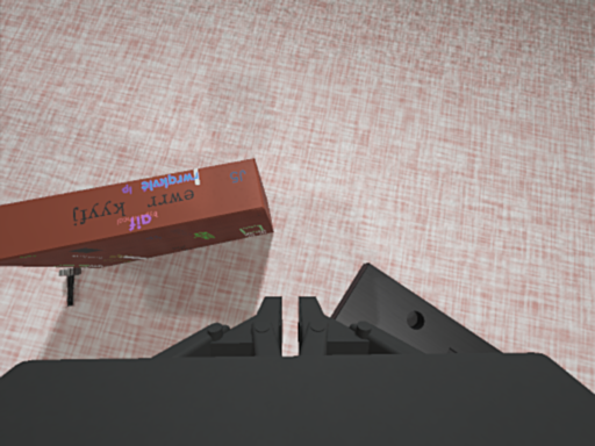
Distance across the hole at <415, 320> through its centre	0.01 metres
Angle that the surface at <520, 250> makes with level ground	0°
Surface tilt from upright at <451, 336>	90°
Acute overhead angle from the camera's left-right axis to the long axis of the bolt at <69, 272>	81°
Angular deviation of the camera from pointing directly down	11°
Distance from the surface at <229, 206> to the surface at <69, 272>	0.11 metres
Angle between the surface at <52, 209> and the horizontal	0°
